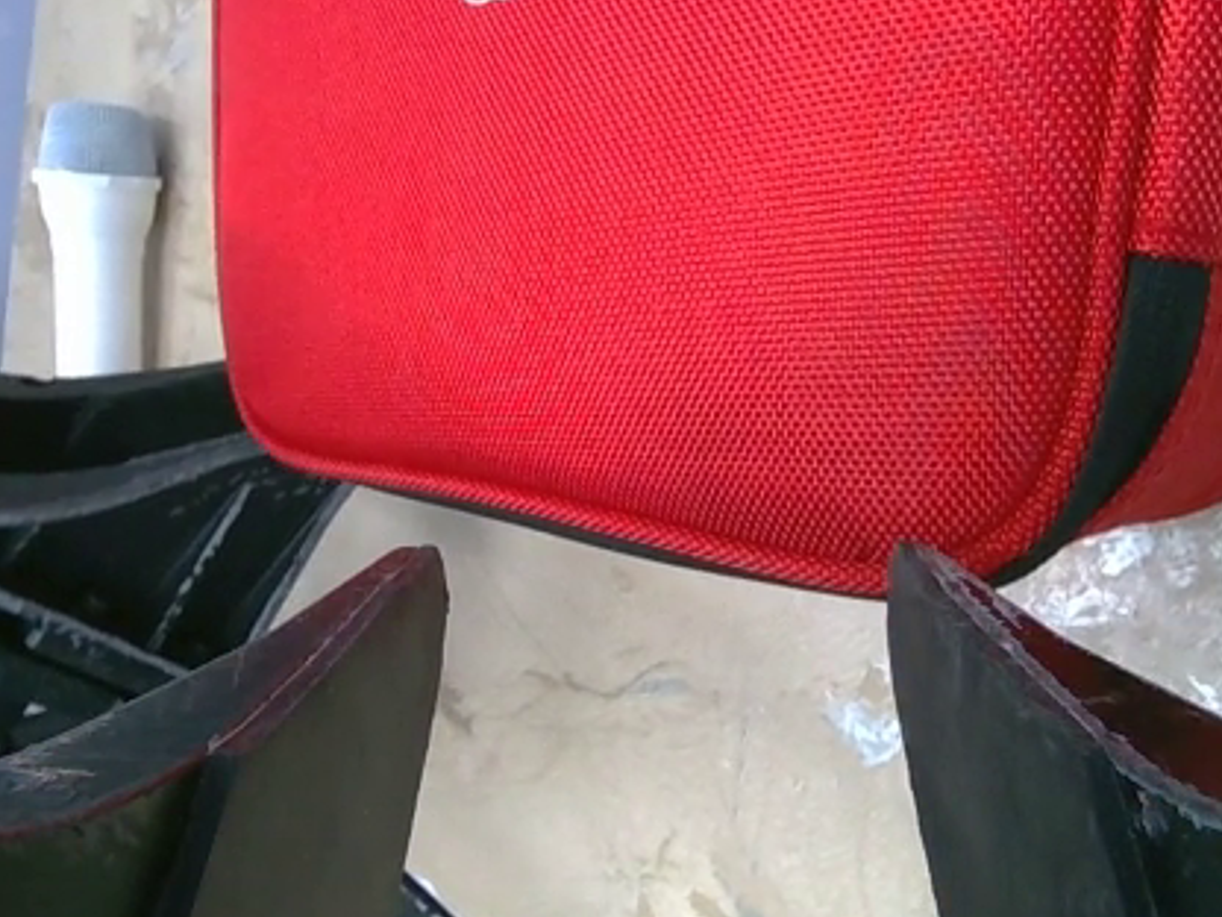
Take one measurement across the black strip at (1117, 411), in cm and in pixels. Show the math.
Physical size ~ 4.1 cm
Edge pixels: (1055, 551), (1183, 264)
Size in pixels = sqrt((1183 - 1055)**2 + (551 - 264)**2) = 314 px
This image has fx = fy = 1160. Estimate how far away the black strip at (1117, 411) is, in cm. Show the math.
Distance = focal length * physical size / size in pixels = 1160 * 4.1 / 314 = 15.1 cm
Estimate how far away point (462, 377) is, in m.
0.218
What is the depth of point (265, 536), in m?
0.290
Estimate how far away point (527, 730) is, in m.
0.362
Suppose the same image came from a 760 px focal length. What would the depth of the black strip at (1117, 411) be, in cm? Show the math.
Distance = focal length * physical size / size in pixels = 760 * 4.1 / 314 = 9.9 cm
